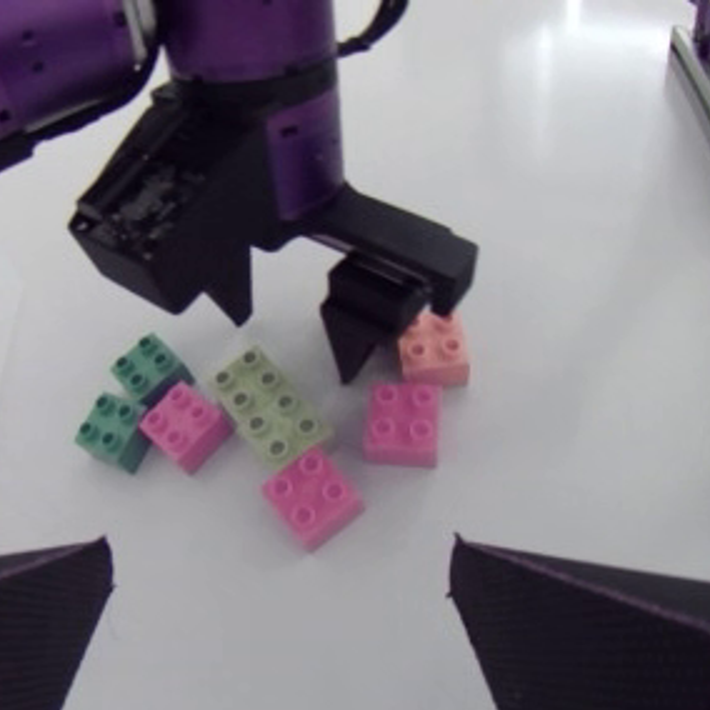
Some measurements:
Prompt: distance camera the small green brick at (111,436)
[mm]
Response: 272 mm

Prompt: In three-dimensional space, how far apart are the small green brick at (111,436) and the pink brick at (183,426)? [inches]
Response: 1.5 in

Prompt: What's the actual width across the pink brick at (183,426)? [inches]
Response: 1.4 in

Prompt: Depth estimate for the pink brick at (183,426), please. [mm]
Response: 265 mm

